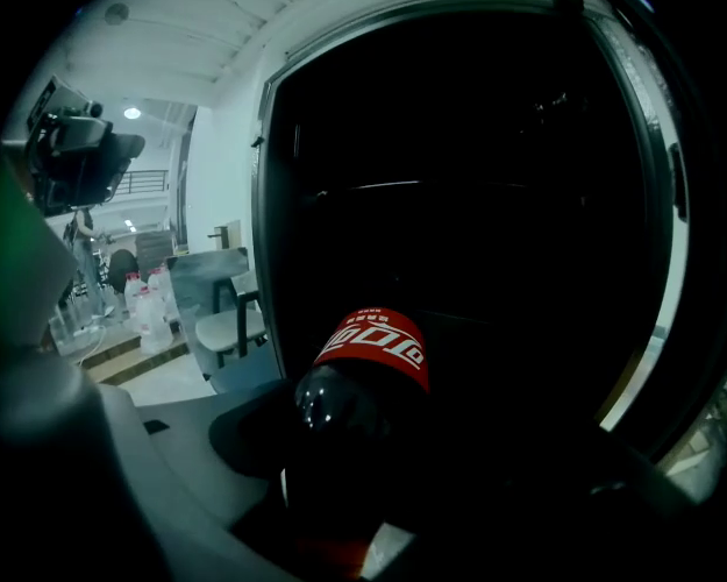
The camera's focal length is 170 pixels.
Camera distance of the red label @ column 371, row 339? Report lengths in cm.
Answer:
around 10.1 centimetres
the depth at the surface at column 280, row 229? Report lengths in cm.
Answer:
around 18.9 centimetres
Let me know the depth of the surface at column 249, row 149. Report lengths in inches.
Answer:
around 34.6 inches
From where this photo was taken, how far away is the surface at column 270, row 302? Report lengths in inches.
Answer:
around 7.7 inches
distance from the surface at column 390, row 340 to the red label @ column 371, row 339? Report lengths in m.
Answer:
around 0.011 metres
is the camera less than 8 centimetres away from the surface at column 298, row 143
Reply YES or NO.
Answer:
NO
